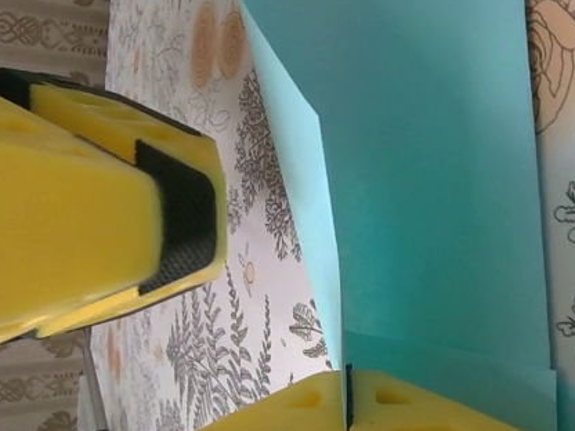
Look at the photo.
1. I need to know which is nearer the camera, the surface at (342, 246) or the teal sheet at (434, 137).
teal sheet at (434, 137)
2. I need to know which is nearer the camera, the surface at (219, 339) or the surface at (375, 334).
surface at (375, 334)
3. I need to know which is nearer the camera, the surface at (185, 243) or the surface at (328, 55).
surface at (185, 243)
